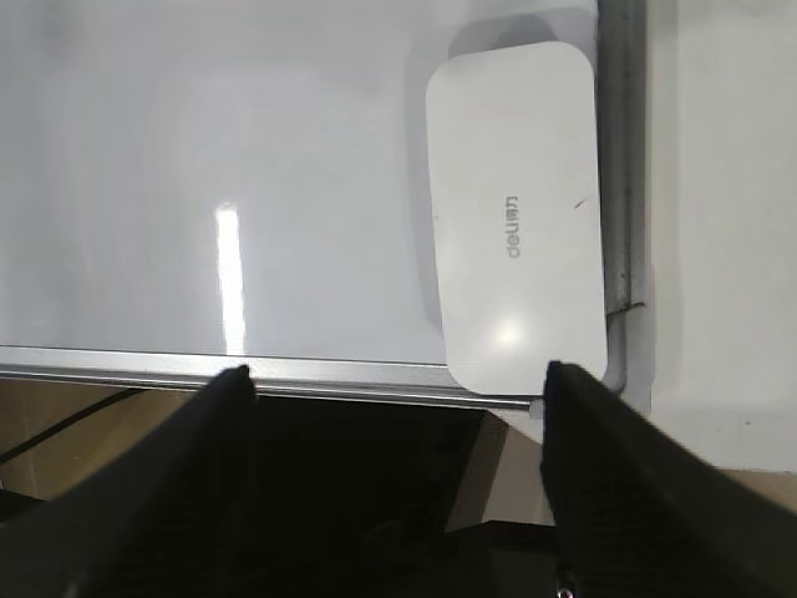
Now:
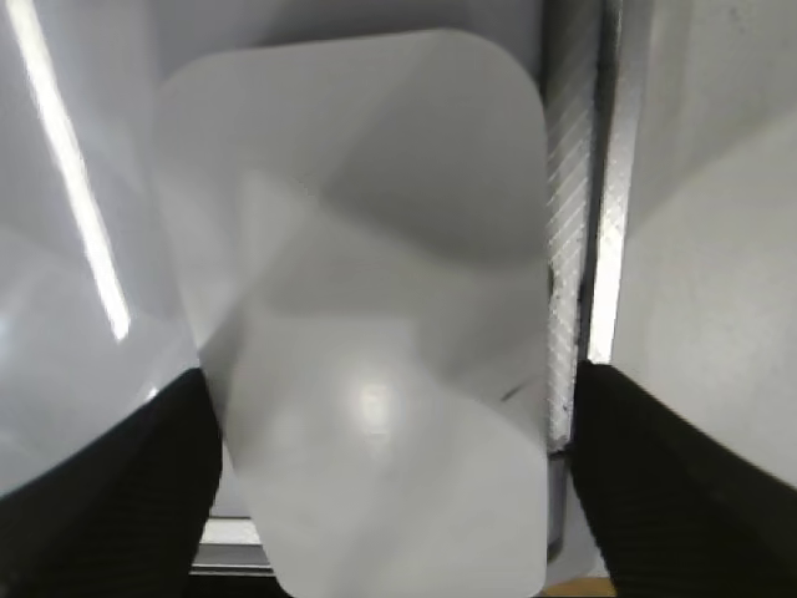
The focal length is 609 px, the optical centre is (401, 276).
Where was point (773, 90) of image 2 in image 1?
[731, 93]
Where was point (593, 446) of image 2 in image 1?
on the gripper
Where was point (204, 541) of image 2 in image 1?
[394, 382]
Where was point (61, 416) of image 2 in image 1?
[328, 292]
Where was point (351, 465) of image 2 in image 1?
[501, 260]
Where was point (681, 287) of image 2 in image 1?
[699, 211]
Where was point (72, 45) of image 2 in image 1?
[392, 80]
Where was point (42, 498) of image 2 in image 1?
on the gripper
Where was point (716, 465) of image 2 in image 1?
on the gripper
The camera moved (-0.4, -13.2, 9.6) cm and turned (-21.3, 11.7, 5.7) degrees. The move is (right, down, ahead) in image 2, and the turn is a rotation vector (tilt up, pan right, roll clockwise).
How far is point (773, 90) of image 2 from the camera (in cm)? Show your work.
In image 1: (731, 93)
Lens distortion: small
Without the rotation = (731, 93) rotated by (21.3, -11.7, -5.7) degrees = (601, -200)
Disparity in y = -200 - 90 = -290 px
Pixels from centre = -200 - 276 = -476 px
Depth = (focal length × move down - pixels from centre × move ahead) / disparity = (609 × (-13.2) - (-476) × 9.6) / (-290) = (-8038.8 - (-4569.6)) / (-290) = -3469.2 / (-290) = 12.0 cm
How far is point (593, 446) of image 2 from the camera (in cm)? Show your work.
In image 1: it moves with the camera, so can't triangulate
Depth ≈ 10.9 cm
